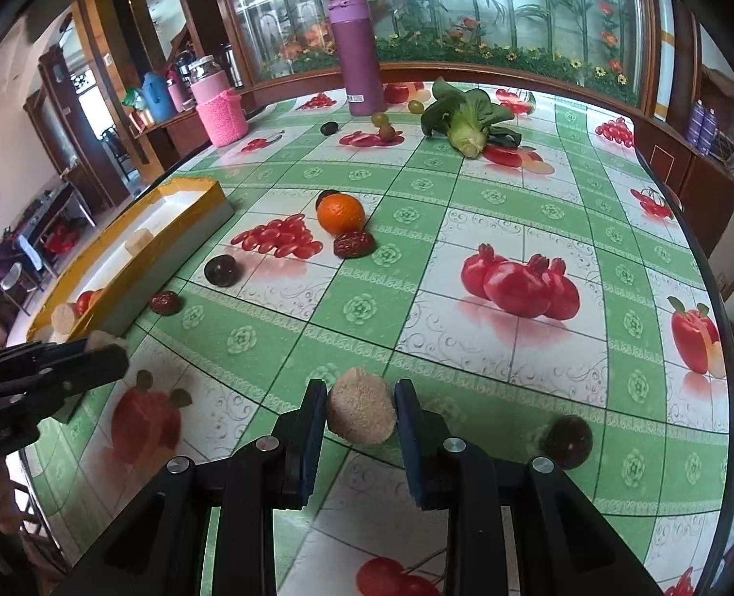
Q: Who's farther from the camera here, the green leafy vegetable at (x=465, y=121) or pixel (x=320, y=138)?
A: pixel (x=320, y=138)
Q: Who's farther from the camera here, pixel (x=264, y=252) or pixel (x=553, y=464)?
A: pixel (x=264, y=252)
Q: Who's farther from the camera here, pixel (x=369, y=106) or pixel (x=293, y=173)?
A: pixel (x=369, y=106)
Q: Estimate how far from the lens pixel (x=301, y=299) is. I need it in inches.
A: 7.8
